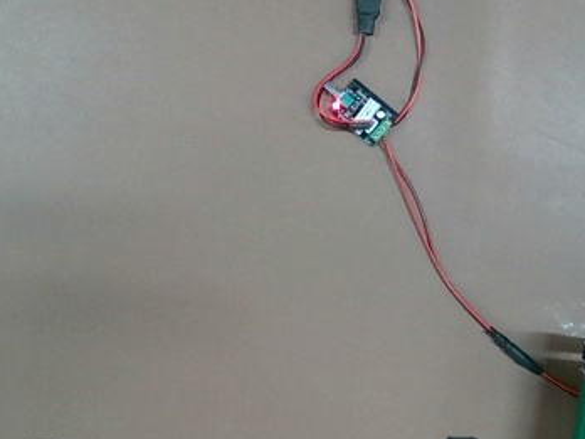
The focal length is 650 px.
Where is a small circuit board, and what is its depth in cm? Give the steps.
Position in the image: (357, 105)
Edges: (342, 90), (385, 133)
Apparent size = sqrt((385 - 342)**2 + (133 - 90)**2) = 61 px
Real size ~ 5.0 cm
Distance from the camera = focal length * real size / apparent size = 650 * 5.0 / 61 = 53.3 cm
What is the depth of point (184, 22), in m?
0.546
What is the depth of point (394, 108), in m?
0.550
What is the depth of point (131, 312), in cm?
56.9
